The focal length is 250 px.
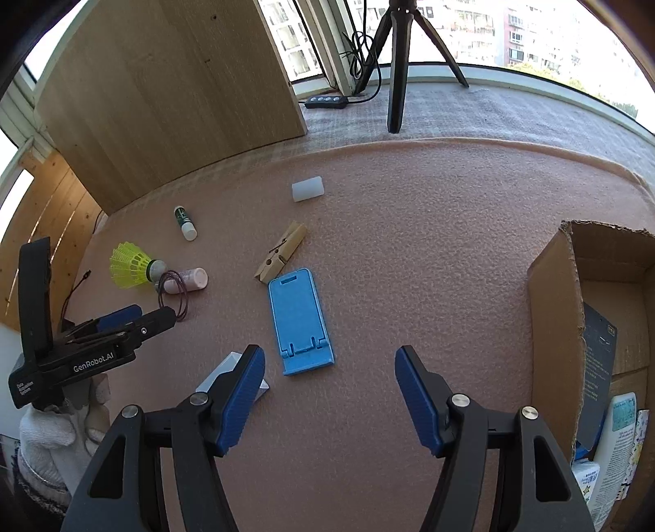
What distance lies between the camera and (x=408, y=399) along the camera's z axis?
0.09 m

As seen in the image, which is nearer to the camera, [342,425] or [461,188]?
[342,425]

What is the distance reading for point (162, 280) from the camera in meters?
0.22

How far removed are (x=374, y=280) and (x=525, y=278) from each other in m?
0.12

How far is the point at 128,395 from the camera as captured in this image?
20.7 centimetres

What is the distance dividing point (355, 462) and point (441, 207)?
202 millimetres

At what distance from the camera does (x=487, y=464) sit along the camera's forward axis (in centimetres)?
10.7

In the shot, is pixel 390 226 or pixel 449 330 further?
pixel 390 226

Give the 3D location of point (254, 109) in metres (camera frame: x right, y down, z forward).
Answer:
(-0.094, -0.222, 0.255)

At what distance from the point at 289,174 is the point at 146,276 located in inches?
7.86

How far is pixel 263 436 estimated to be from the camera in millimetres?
156

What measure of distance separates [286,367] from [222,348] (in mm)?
65

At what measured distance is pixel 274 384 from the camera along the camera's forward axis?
0.17m

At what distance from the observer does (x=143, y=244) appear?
30.5 centimetres

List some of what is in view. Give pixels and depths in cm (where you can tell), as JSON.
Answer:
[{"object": "open cardboard box", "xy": [557, 311]}, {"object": "tripod", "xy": [399, 61]}, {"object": "blue phone stand", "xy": [299, 319], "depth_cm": 18.0}]

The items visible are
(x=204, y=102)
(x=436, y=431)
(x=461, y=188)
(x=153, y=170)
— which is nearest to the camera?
(x=436, y=431)

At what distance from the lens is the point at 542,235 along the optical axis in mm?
151

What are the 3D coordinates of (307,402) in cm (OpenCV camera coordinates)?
(-1.5, 8.1, 15.9)
